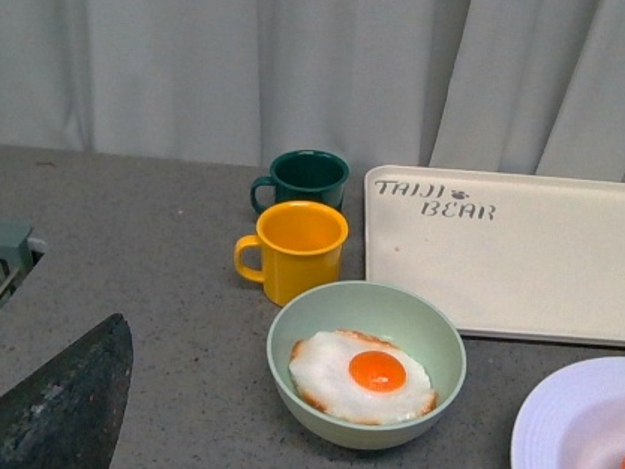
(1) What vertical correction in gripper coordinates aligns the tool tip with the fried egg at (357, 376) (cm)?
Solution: down by 23.7
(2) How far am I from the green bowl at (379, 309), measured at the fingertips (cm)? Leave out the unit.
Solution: 36.8
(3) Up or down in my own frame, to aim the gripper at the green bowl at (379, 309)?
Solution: down
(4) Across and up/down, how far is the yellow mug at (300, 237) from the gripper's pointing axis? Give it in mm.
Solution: left by 28, down by 211
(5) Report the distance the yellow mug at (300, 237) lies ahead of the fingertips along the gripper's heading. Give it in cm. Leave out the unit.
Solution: 38.5
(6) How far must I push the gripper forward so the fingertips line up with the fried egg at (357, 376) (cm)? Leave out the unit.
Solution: 23.6
